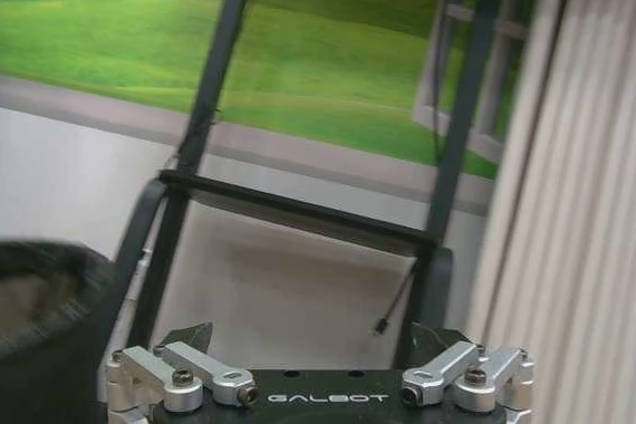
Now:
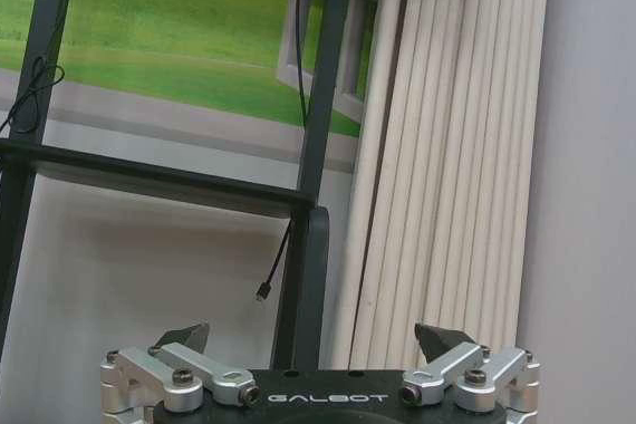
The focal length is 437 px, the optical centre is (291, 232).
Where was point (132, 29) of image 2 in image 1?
[282, 76]
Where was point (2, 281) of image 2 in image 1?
[157, 288]
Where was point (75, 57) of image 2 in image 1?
[232, 101]
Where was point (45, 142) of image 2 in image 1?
[201, 173]
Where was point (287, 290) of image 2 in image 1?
[405, 329]
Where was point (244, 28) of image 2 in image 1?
[384, 72]
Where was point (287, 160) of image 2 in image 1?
[416, 199]
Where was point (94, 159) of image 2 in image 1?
[238, 189]
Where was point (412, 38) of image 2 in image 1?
[562, 77]
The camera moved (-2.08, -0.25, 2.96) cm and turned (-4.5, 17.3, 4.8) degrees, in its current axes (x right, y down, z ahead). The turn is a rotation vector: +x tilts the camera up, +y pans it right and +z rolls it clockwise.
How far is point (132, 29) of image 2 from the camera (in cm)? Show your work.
Same point in image 1: (282, 76)
Lens distortion: small
With the camera's turn undone = (282, 76) rotated by (4.5, -17.3, -4.8) degrees = (126, 32)
Disparity in x = 126 - 132 = -6 px, too small to triangulate
Depth ≈ 90.7 cm
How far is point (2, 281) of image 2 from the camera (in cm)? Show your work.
Same point in image 1: (157, 288)
Lens distortion: small
With the camera's turn undone = (157, 288) rotated by (4.5, -17.3, -4.8) degrees = (-1, 278)
Disparity in x = -1 - 2 = -3 px, too small to triangulate
Depth ≈ 73.2 cm
